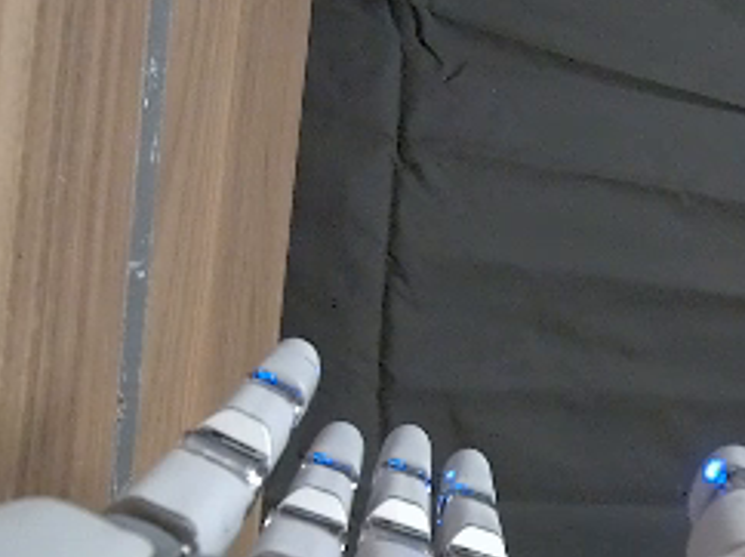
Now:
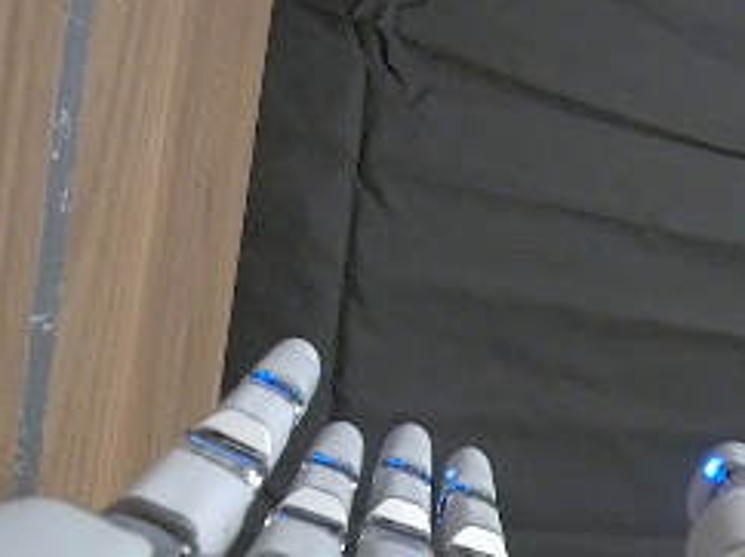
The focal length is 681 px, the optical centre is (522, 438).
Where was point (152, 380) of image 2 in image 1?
[222, 344]
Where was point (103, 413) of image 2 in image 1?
[184, 370]
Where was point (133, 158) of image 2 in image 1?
[206, 118]
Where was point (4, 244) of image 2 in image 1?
[107, 185]
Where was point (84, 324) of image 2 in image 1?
[169, 278]
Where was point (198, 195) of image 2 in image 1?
[257, 165]
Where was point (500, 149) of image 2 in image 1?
[535, 121]
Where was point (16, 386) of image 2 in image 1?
[118, 328]
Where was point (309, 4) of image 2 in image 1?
out of view
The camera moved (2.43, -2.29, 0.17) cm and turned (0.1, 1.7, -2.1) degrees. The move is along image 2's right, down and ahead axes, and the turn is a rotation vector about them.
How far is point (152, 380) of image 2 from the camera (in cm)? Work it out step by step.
Same point in image 1: (222, 344)
Lens distortion: small
Without the rotation = (222, 344) rotated by (-0.1, -1.7, 2.1) degrees = (201, 332)
Shift in x = 201 - 152 = 49 px
Pixels from centre = 201 - 522 = -321 px
Depth = (focal length × move right - pixels from centre × move ahead) / shift = (681 × 2.43 - (-321) × 0.17) / 49 = (1654.83 - (-54.57)) / 49 = 1709.4 / 49 = 34.9 cm
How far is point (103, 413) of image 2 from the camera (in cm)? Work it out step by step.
Same point in image 1: (184, 370)
Lens distortion: small
Without the rotation = (184, 370) rotated by (-0.1, -1.7, 2.1) degrees = (161, 357)
Shift in x = 161 - 103 = 58 px
Pixels from centre = 161 - 522 = -361 px
Depth = (focal length × move right - pixels from centre × move ahead) / shift = (681 × 2.43 - (-361) × 0.17) / 58 = (1654.83 - (-61.37)) / 58 = 1716.2 / 58 = 29.6 cm
